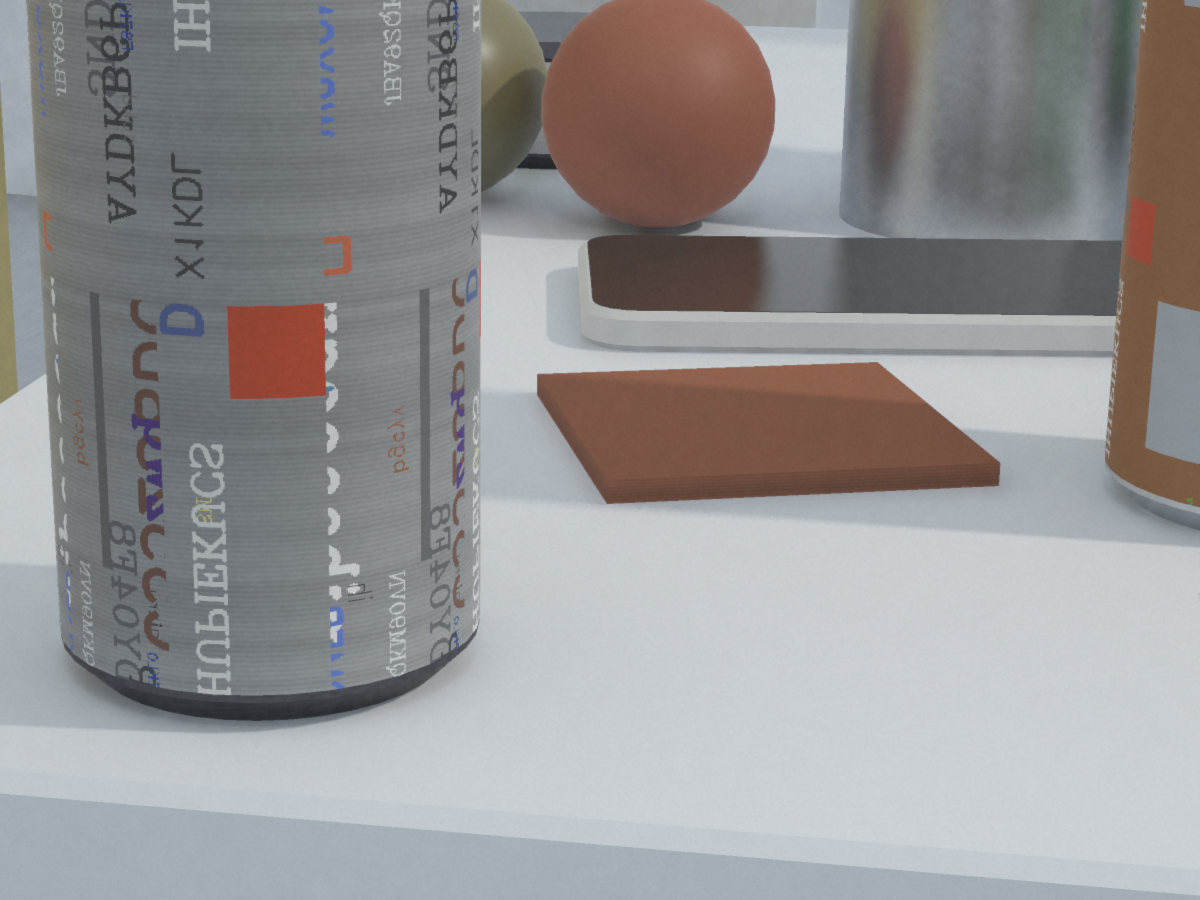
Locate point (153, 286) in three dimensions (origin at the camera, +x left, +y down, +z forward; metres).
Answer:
(0.050, -0.018, 0.260)

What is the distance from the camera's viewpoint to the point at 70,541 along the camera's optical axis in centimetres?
28.0

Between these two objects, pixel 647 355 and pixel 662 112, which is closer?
pixel 647 355

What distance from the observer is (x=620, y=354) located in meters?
0.45

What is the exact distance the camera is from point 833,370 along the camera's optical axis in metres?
0.42

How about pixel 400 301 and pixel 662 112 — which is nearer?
pixel 400 301

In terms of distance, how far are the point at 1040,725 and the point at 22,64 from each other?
402.3 centimetres

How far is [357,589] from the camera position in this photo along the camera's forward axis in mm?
273

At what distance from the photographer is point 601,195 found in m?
0.55

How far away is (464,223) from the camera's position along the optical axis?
0.28 meters

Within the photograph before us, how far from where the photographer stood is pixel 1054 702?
28.8 cm

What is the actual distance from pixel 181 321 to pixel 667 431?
0.453ft

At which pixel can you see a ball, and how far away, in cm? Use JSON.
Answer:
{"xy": [658, 110], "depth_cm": 53.5}

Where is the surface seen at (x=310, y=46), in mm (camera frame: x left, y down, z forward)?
(31, -44, 253)

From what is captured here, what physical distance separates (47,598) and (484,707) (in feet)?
0.23

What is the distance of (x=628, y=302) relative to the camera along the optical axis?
456mm

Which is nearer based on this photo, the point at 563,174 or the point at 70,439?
the point at 70,439

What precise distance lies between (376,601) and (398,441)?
0.02 m
